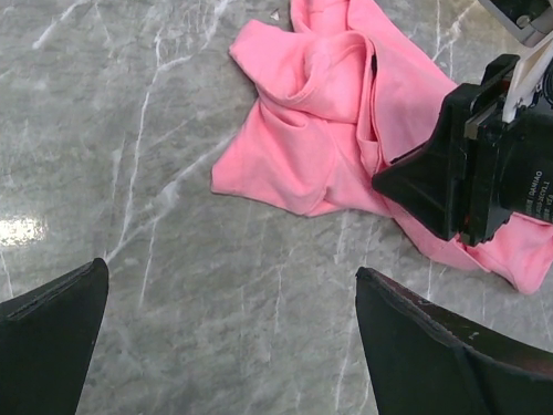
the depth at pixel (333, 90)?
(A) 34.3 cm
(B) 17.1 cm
A
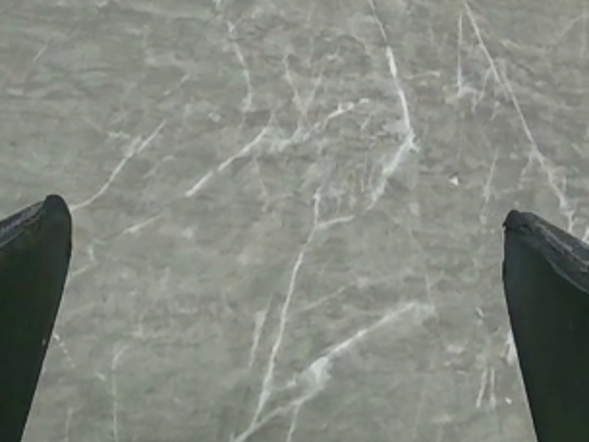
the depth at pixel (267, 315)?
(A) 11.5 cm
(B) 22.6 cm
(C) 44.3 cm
C
